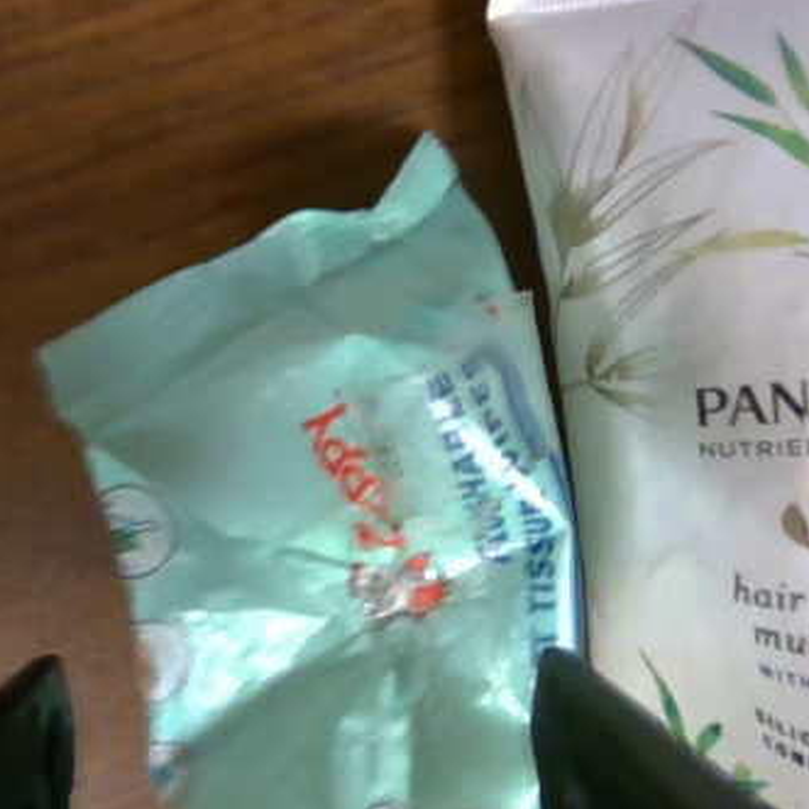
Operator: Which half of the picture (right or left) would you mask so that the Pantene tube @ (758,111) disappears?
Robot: right
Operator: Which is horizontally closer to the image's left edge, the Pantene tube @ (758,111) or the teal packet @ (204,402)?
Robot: the teal packet
